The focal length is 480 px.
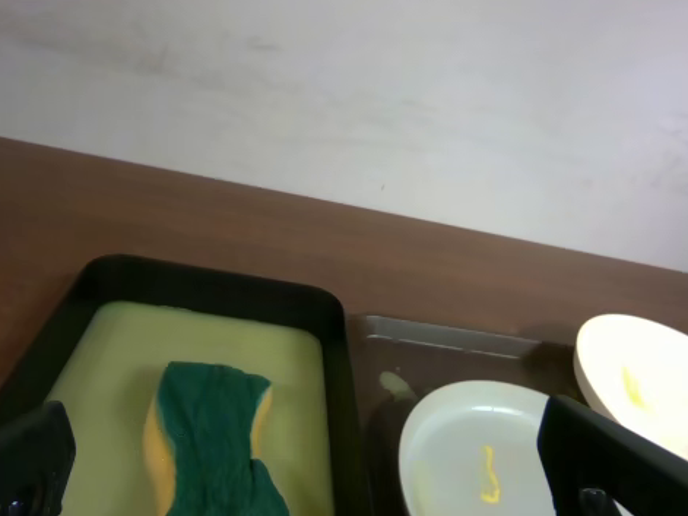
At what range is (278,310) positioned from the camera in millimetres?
376

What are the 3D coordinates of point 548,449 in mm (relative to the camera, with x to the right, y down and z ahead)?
(40, 37, 95)

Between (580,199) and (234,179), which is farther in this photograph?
(580,199)

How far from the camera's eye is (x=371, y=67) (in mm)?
556

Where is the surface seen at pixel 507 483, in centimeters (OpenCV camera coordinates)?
(10.4, 14.4, 31.1)

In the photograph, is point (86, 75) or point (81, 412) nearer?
point (81, 412)

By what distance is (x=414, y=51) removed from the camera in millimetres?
551

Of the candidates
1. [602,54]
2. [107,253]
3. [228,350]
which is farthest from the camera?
[602,54]

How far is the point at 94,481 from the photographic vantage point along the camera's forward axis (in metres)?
0.236

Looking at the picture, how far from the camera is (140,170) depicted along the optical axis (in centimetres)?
57.4

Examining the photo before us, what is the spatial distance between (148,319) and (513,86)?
490mm

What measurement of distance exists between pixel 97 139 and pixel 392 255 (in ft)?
1.280

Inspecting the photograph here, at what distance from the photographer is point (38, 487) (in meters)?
0.080

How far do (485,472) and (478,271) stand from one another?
11.70 inches

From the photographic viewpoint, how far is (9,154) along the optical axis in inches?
20.52

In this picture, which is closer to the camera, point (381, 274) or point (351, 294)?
point (351, 294)

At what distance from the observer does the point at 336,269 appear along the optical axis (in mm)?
493

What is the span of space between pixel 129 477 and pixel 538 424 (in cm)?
28.0

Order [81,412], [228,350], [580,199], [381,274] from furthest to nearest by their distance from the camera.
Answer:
[580,199] → [381,274] → [228,350] → [81,412]

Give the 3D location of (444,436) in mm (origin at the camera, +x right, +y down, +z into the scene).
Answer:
(67, 120, 325)

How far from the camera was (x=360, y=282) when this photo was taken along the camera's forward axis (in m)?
0.482

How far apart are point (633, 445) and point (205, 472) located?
20.4 centimetres

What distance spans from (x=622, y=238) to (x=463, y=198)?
0.828 feet
